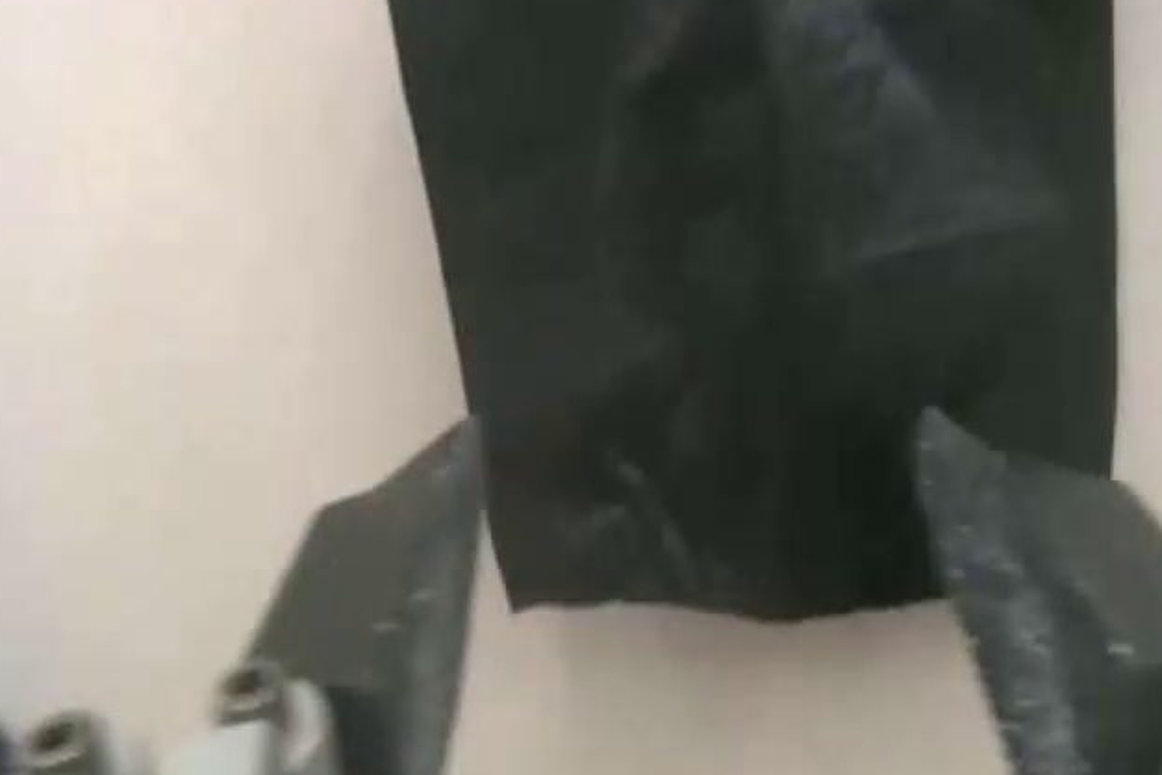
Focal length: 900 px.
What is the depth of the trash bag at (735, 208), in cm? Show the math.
Physical size ≈ 30.7 cm
Edge pixels: (432, 208), (1112, 208)
Size in pixels = 1112 − 432 = 680 px
Distance = focal length × physical size / size in pixels = 900 × 30.7 / 680 = 40.6 cm
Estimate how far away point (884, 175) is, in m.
0.38
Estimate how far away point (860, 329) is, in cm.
39.8
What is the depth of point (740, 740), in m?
0.58
